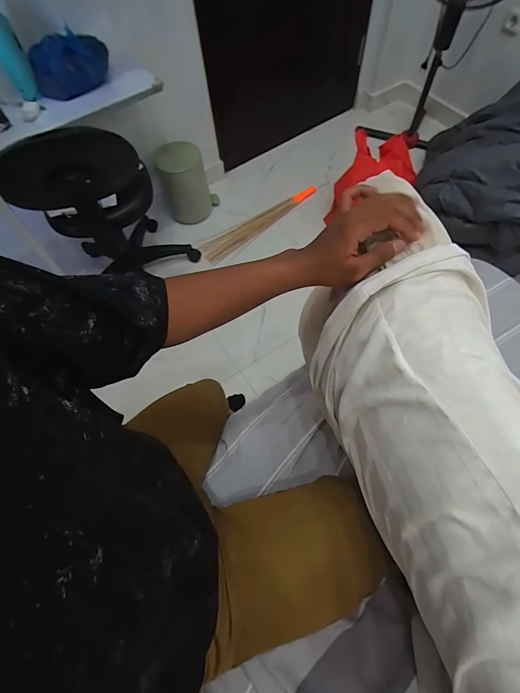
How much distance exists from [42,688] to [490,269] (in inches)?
38.59

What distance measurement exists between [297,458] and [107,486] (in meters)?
0.447

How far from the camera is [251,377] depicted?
1378 millimetres

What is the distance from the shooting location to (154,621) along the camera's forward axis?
0.264 metres

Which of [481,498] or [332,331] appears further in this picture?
[332,331]

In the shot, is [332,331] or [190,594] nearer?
[190,594]

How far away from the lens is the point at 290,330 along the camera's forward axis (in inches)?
55.81

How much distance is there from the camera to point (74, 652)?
0.580 feet

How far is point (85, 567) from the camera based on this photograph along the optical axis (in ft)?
0.659

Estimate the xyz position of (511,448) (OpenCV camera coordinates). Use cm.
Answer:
(18.9, 7.7, 25.9)

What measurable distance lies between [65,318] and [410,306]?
1.050ft

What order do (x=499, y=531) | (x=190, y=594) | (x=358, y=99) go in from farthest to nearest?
(x=358, y=99), (x=190, y=594), (x=499, y=531)

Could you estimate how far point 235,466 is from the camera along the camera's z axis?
0.651 m

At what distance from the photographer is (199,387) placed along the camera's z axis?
0.798 metres

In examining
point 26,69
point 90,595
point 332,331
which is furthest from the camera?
point 26,69

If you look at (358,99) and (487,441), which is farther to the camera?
(358,99)

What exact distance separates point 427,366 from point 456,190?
1346mm

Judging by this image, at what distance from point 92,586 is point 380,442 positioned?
0.898 feet

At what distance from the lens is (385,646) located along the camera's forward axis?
1.657 ft

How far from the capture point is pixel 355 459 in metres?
0.438

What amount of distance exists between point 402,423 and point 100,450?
265 millimetres

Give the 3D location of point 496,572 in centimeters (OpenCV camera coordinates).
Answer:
(16.8, 16.1, 24.5)

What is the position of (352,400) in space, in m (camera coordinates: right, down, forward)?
(0.103, 0.060, 0.384)
